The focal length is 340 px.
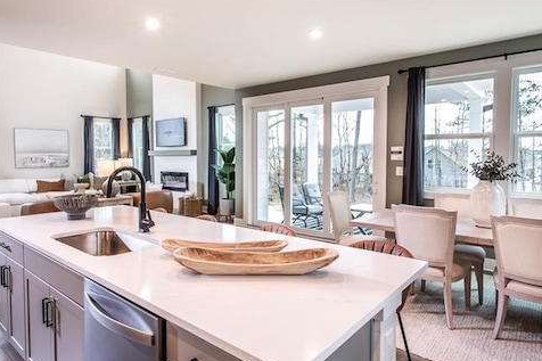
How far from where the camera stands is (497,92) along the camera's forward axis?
12.7 feet

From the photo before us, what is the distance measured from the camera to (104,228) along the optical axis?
2155 mm

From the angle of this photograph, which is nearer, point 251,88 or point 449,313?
point 449,313

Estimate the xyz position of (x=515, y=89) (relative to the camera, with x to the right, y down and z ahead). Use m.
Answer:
(2.60, -0.98, 3.80)

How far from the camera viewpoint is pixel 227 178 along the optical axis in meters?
6.58

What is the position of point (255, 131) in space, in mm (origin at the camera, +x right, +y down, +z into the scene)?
(-287, -875, 6065)

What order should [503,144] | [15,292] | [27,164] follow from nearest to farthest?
[15,292]
[503,144]
[27,164]

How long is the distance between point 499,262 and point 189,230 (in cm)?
219

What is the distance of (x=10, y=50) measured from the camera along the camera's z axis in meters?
7.37

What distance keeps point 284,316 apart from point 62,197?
2022mm

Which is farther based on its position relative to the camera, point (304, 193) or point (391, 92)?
point (304, 193)

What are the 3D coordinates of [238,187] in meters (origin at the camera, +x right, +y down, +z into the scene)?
(-0.62, 0.12, 6.34)

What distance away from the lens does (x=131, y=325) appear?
1.16 m

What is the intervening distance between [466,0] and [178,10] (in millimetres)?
2323

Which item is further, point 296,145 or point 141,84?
point 141,84

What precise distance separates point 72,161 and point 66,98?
1.59 metres

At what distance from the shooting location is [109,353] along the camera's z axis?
128cm

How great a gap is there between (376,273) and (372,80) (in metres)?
3.77

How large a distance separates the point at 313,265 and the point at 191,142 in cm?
654

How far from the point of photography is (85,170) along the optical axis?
8657 mm

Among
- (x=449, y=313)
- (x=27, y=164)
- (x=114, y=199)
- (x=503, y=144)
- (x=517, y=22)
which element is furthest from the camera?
(x=27, y=164)

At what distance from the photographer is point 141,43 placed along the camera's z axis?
11.9ft

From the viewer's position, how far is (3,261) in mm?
2163
